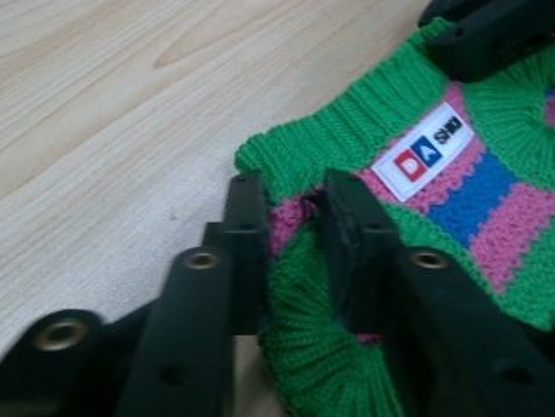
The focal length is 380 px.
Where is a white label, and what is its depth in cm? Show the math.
Pixel: (429, 148)
Edges: (407, 133), (440, 171)
Apparent size = √((440 - 407)² + (171 - 133)²) = 50 px
Real size ≈ 1.5 cm
Depth = focal length · real size / apparent size = 380 · 1.5 / 50 = 11.4 cm
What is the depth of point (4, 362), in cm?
5.0
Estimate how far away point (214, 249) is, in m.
0.071
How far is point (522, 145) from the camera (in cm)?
11.2
